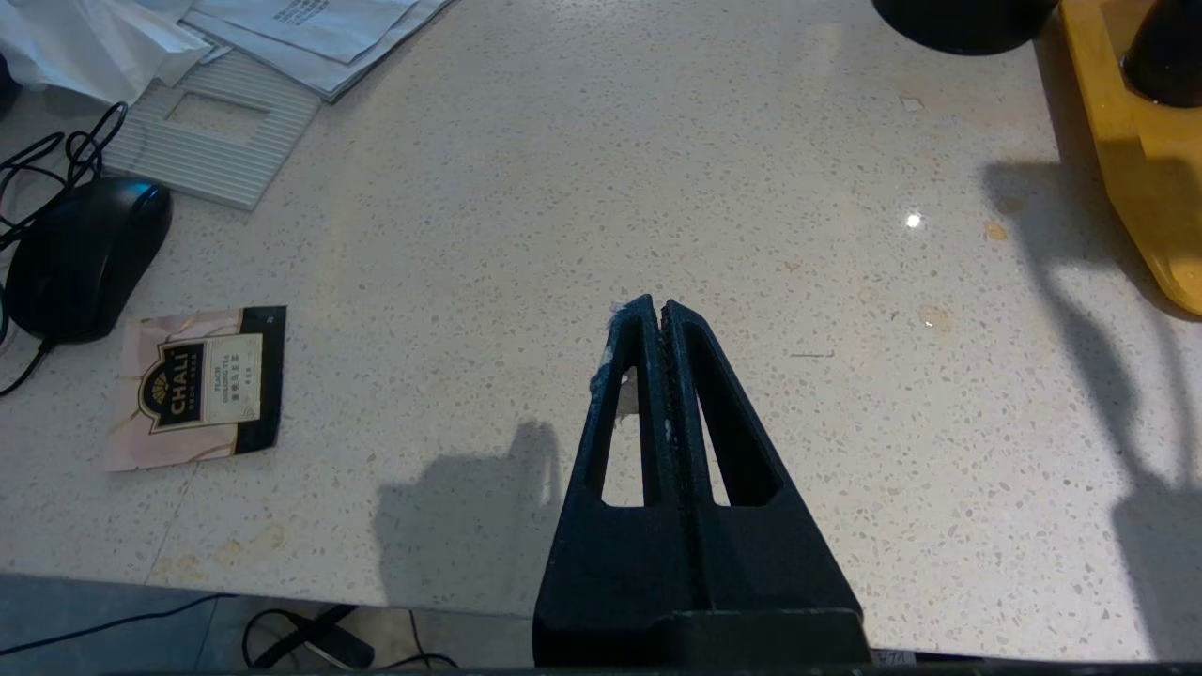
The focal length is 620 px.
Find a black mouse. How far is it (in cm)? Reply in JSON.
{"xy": [89, 245], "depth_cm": 35.7}
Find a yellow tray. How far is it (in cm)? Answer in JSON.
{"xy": [1146, 132], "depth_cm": 40.6}
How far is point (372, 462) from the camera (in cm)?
32.5
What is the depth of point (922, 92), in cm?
42.4
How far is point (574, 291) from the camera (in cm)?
36.3
